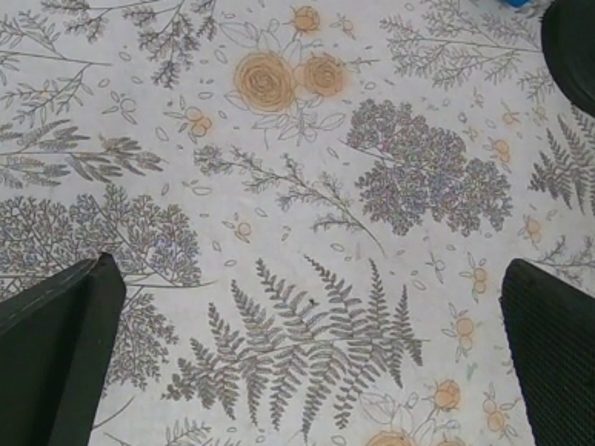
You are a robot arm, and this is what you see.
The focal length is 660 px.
Are the camera and the surface at (397, 445) separated by more than 20 centimetres? Reply YES or NO.
YES
Determine the distance from the surface at (94, 168) to the surface at (74, 16). Report lengths in centimetres. No need to be exact. Don't use digits.
nine centimetres
Could you estimate how far the surface at (360, 343) is from the camera? Report lengths in centimetres. No need to be exact. Don't use digits.
thirty-nine centimetres
depth from camera for the surface at (74, 16)
Report lengths in centimetres. No need to be exact. Don't use digits.
thirty-six centimetres
